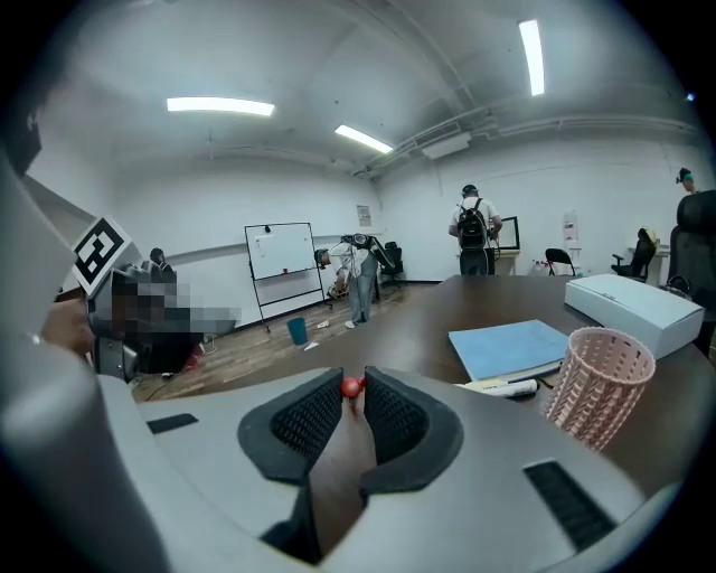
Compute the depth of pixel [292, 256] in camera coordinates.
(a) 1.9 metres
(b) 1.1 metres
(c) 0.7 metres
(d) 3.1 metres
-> (d)
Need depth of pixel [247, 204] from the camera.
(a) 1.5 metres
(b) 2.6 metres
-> (b)
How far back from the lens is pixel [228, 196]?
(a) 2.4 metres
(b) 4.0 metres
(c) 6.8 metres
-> (a)
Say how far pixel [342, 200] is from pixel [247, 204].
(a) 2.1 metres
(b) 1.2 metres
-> (a)
